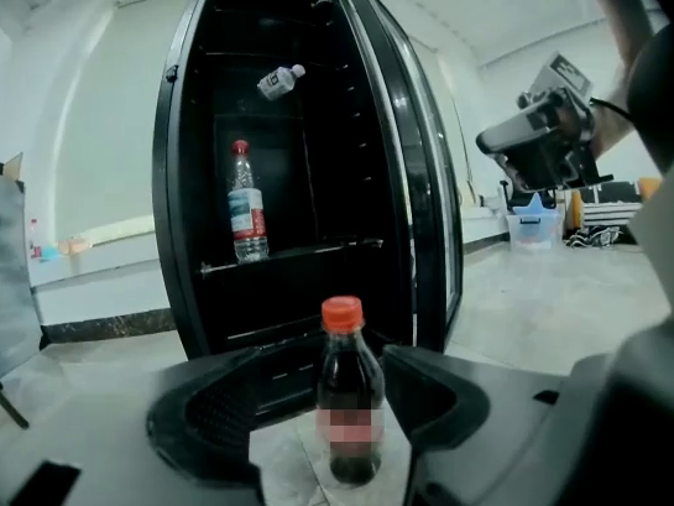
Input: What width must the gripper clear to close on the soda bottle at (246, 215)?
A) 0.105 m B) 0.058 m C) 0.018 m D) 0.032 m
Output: B
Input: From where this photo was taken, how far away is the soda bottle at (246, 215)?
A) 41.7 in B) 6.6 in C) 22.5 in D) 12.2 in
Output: D
